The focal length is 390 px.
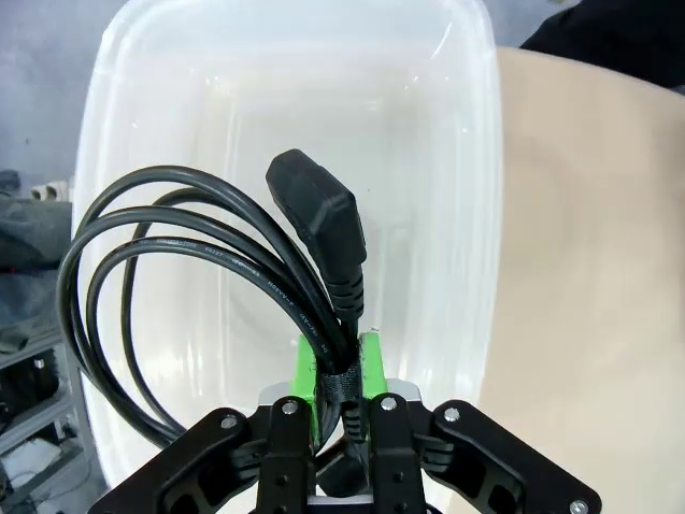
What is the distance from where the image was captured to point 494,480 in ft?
0.273

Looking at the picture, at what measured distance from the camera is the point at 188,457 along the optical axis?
0.279 feet

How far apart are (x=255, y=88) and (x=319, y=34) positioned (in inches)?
2.65

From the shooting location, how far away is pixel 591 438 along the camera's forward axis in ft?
0.888

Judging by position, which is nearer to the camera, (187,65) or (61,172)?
(187,65)

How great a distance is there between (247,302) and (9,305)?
1114mm

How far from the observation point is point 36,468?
101.5cm

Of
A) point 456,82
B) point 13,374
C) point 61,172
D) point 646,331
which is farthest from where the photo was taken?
point 61,172

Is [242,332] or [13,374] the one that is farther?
[13,374]

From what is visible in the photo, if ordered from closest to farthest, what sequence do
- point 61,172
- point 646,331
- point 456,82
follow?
point 456,82 < point 646,331 < point 61,172

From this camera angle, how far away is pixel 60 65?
1.197 meters

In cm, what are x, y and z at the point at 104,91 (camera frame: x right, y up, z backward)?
(-13.2, 9.2, -17.5)

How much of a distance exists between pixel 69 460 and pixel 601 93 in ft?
5.829

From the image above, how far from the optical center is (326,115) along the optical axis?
260mm

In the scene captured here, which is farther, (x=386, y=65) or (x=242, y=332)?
(x=242, y=332)

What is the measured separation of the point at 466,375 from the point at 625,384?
223 millimetres

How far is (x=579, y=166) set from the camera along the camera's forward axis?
0.255m

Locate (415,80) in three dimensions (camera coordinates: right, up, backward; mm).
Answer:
(50, 121, -245)

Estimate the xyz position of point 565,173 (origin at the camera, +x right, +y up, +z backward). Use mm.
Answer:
(168, 63, -257)

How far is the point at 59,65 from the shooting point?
3.928 ft

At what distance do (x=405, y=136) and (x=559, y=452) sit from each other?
294mm

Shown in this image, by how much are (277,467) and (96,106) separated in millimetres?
199

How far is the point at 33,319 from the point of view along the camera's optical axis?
0.974 meters
